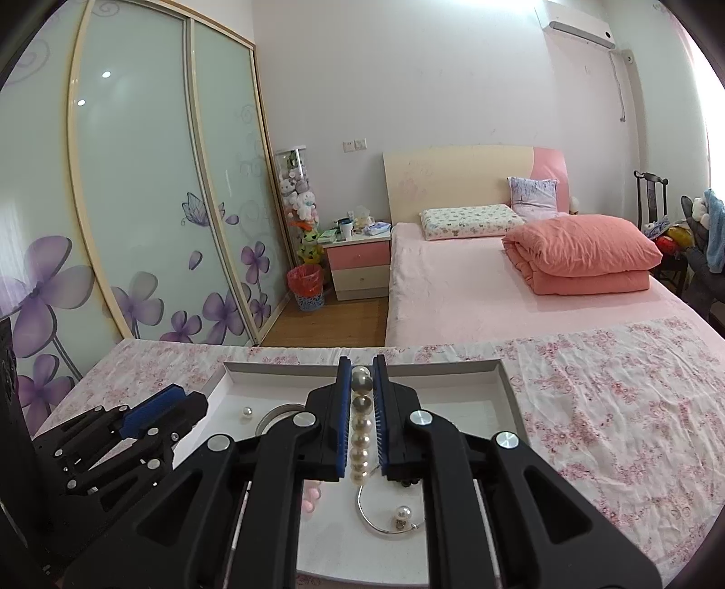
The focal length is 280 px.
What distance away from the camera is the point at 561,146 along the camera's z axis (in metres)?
1.588

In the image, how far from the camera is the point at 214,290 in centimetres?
135.9

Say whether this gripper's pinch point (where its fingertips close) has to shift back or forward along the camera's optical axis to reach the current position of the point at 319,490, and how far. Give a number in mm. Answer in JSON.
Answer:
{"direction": "forward", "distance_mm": 59}

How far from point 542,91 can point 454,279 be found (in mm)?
1867

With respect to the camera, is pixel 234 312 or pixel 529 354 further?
pixel 234 312

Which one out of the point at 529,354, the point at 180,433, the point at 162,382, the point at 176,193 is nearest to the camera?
the point at 180,433

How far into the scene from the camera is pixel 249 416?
0.270 metres

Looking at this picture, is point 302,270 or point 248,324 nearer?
point 248,324

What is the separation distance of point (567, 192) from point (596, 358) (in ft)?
6.929

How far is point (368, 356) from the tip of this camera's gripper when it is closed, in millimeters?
218

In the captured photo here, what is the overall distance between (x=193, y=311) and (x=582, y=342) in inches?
56.53

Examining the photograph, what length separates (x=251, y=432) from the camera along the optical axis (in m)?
0.250

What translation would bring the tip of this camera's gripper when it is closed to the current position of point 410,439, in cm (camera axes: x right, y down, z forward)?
(1.3, 0.5, -5.7)

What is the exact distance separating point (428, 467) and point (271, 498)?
4.0cm

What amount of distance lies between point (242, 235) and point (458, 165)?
155.2 centimetres

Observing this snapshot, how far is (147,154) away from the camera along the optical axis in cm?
84.6

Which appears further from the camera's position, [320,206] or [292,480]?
[320,206]

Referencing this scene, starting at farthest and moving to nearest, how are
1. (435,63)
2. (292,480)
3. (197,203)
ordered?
(435,63) > (197,203) > (292,480)

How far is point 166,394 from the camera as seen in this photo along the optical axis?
5.55 inches

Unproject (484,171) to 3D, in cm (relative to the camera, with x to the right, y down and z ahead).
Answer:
(88.5, -89.2, 175.6)

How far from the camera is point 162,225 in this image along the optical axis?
3.263 feet

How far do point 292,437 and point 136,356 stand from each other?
55.0 cm

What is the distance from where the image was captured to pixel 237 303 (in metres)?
1.557

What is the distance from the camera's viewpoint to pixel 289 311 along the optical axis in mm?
2050

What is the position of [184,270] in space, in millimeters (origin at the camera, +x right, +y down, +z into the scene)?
(-849, -113, 1143)

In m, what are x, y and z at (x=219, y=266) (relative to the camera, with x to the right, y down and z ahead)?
(-0.794, -0.155, 1.417)

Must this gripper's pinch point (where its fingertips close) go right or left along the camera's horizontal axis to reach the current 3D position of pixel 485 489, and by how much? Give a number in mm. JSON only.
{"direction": "right", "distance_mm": 33}
